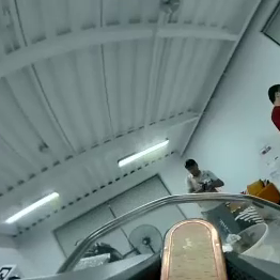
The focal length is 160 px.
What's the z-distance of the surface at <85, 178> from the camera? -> about 11.9 ft
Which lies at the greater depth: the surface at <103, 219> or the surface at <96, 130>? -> the surface at <103, 219>
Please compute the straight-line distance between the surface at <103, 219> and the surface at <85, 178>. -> about 4.3 ft
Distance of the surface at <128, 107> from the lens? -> about 9.0 ft
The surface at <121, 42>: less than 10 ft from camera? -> yes
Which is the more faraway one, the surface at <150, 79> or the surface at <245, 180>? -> the surface at <245, 180>
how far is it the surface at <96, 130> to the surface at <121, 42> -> about 4.6 ft
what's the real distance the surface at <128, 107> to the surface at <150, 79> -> about 1.9 ft
